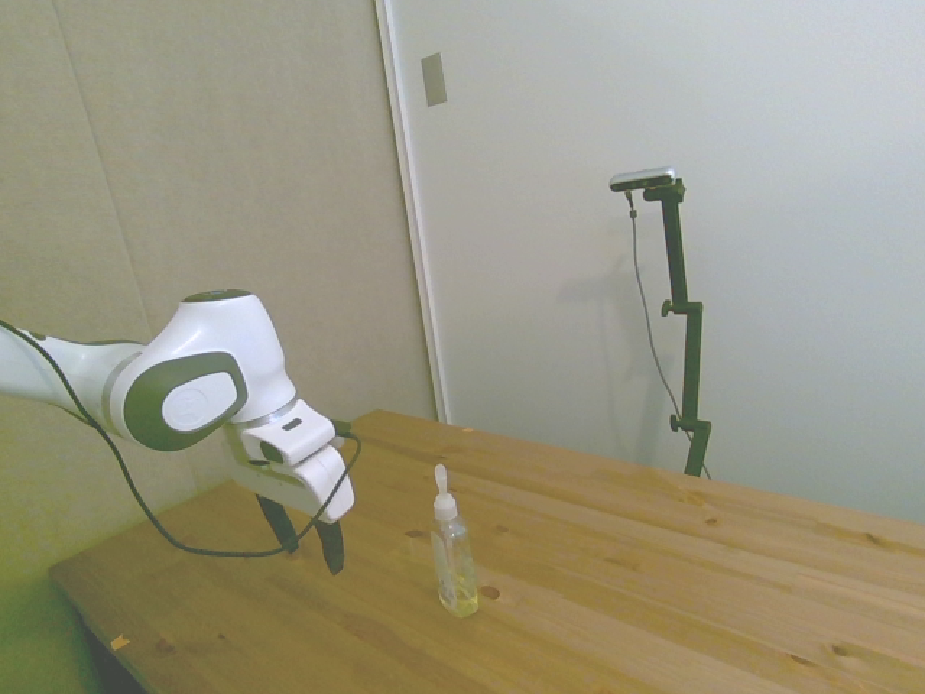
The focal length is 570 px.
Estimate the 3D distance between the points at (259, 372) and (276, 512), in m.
0.219
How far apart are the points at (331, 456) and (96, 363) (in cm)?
24.7
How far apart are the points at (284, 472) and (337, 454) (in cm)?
7.1
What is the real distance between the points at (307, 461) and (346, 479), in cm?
4.8
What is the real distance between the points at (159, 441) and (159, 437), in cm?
0.5
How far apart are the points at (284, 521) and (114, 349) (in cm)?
28.8
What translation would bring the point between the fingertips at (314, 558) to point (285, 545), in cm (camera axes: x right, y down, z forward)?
-4.0, -1.2, 1.2
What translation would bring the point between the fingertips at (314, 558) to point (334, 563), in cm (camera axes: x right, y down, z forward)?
3.4, -0.9, -3.9
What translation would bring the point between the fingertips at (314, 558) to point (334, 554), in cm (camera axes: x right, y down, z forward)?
3.5, -2.1, -4.3
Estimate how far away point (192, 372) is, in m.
0.519
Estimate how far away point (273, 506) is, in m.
0.707
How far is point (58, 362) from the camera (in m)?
0.544
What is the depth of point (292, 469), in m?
0.592
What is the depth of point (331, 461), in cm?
60.3
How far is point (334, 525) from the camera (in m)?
0.657
